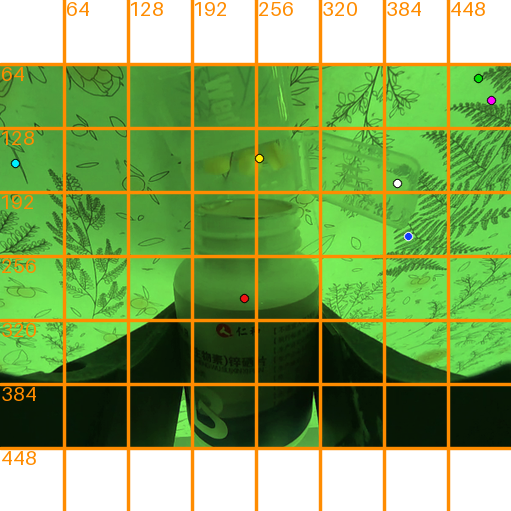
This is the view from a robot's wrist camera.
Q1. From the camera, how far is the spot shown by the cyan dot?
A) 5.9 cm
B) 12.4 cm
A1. B

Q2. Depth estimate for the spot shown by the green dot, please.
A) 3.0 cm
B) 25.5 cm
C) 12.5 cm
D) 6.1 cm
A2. C

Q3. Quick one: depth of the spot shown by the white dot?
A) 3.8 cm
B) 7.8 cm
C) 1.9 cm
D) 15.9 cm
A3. D

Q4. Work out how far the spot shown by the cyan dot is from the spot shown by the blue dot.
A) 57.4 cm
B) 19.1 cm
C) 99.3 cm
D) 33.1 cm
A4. B

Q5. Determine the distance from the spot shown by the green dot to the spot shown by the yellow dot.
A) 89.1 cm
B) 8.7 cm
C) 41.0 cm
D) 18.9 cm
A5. B

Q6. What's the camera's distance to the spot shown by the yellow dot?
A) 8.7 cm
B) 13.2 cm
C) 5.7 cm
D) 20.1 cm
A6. B

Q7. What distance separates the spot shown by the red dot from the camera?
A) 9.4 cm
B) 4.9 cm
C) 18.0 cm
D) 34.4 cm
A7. A

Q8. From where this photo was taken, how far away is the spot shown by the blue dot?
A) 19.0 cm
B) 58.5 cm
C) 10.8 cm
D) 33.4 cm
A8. A

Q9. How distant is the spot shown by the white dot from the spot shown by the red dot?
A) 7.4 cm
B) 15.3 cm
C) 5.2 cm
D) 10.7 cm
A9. D

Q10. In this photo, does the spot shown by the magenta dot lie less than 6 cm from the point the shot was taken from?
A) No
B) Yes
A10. A

